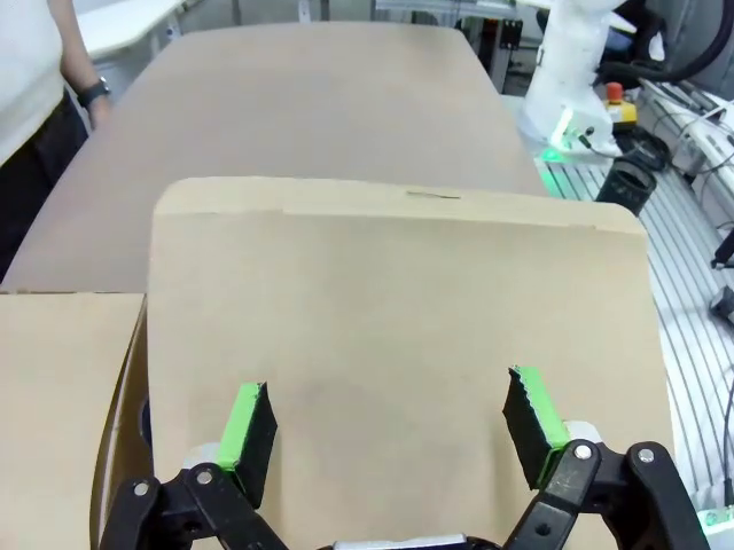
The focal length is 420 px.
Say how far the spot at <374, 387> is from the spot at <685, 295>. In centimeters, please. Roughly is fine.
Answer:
Just about 62 cm.
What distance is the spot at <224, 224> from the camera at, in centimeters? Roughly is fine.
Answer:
17 cm or so.
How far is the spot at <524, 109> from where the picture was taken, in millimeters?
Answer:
Looks like 713 mm.
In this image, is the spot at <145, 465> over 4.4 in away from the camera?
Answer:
Yes
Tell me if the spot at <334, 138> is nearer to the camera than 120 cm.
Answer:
Yes
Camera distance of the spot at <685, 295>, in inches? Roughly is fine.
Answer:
It's about 20 in away.
